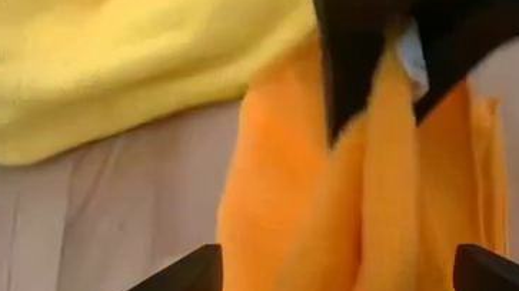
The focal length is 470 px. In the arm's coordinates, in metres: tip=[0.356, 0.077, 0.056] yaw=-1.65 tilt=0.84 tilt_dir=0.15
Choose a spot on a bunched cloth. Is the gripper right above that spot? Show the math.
Bunched cloth: pixel (363, 281)
Going straight down, the gripper lands at: (351, 267)
Gap right in the picture ≈ 0.002 m
Gap up in the picture ≈ -0.004 m
Picture right, in the arm's axes = (cos(yaw), sin(yaw)) = (cos(-1.65), sin(-1.65)) = (-0.079, -0.997)
Picture up, in the arm's axes = (-sin(yaw), cos(yaw)) = (0.997, -0.079)
Move = gap right · picture right + gap up · picture up = 0.002 · (-0.079, -0.997) + (-0.004) · (0.997, -0.079) = (-0.004, -0.002) m
New position = tip + move = (0.356, 0.077) + (-0.004, -0.002) = (0.352, 0.075) m
Length of the move = √((-0.004)² + (-0.002)²) = 0.004 m
Lined up (within 0.02 m)? 0.004 < 0.02, so yes
